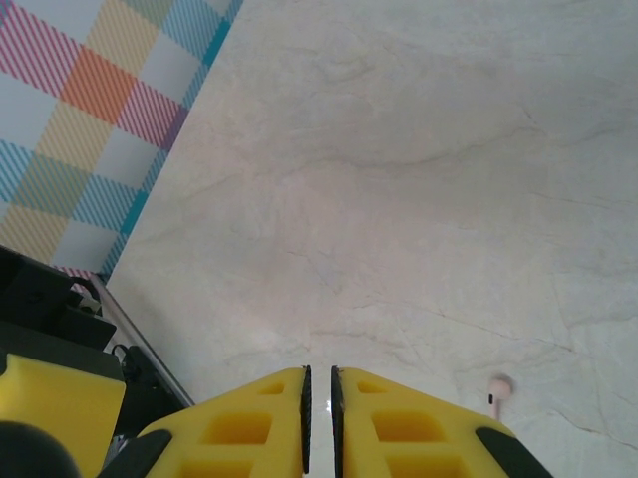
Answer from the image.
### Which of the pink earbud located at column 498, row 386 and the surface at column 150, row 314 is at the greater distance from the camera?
The surface at column 150, row 314.

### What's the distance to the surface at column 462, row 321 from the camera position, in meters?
0.335 meters.

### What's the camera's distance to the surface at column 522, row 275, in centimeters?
31.7 centimeters.

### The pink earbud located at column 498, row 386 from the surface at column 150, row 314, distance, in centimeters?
48.5 centimeters.

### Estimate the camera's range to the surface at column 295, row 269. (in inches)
17.8 inches.

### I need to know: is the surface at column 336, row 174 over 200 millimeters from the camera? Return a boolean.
True

